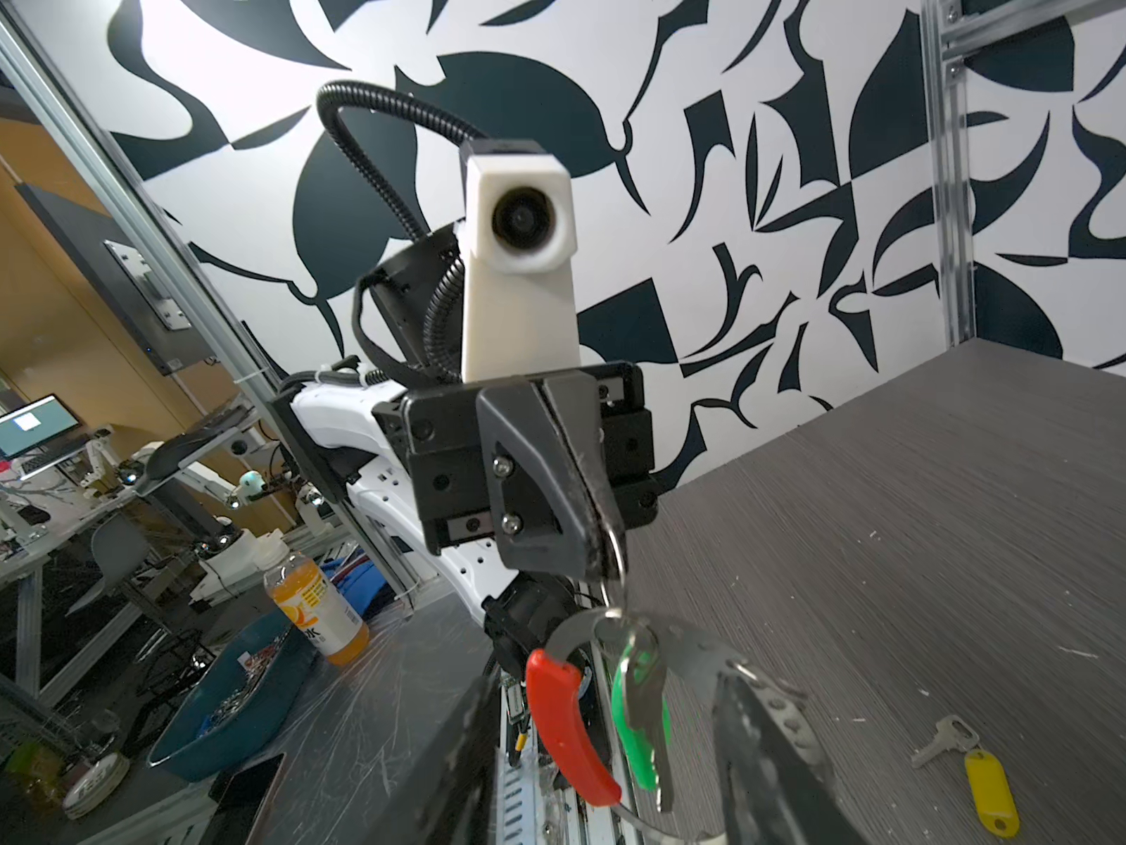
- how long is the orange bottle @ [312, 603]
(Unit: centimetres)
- around 17.0 centimetres
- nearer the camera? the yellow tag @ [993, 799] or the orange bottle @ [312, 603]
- the yellow tag
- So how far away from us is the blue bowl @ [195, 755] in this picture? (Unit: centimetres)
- around 58.5 centimetres
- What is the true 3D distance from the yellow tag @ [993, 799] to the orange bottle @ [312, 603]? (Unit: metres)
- around 0.764 metres
